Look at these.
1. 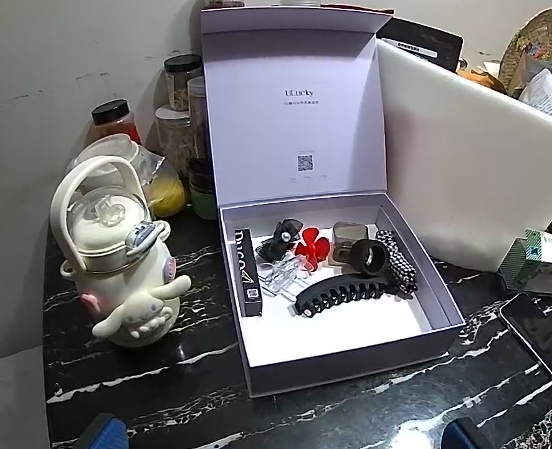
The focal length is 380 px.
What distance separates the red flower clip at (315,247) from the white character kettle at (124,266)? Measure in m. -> 0.23
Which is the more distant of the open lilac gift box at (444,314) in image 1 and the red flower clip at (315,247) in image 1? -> red flower clip
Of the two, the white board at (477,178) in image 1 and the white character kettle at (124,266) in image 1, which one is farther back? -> white board
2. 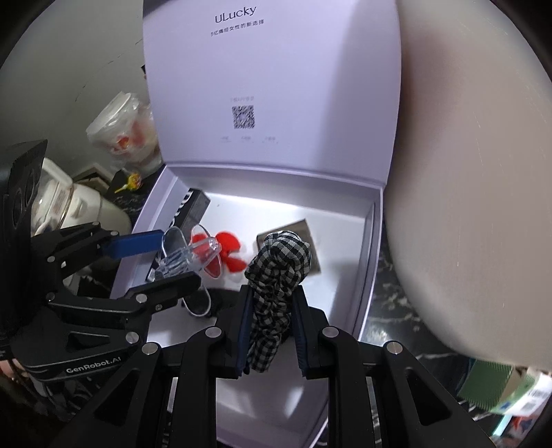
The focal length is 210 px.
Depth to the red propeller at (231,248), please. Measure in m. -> 0.18
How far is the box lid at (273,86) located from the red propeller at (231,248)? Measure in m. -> 0.14
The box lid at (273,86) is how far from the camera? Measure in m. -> 0.12
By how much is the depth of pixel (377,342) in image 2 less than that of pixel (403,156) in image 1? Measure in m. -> 0.32
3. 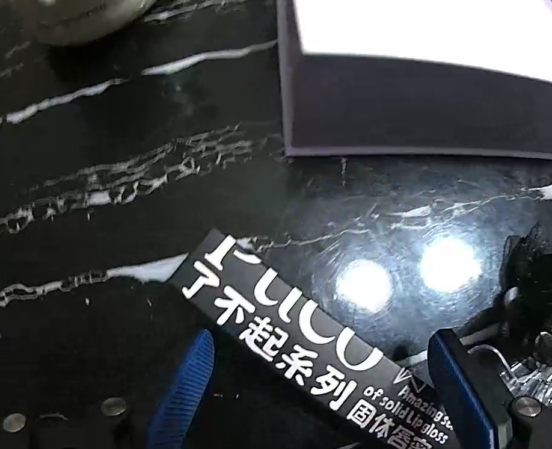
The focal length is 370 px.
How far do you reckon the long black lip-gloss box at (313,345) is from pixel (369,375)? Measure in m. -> 0.02
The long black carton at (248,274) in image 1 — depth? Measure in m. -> 0.42
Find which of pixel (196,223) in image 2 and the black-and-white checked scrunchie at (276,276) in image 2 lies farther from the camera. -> pixel (196,223) in image 2
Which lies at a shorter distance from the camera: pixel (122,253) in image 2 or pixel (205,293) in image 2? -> pixel (122,253) in image 2
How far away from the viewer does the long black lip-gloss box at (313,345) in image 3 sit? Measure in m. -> 0.12
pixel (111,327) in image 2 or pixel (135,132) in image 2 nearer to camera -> pixel (111,327) in image 2
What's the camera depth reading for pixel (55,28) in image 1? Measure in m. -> 0.46
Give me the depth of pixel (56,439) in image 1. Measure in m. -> 0.29
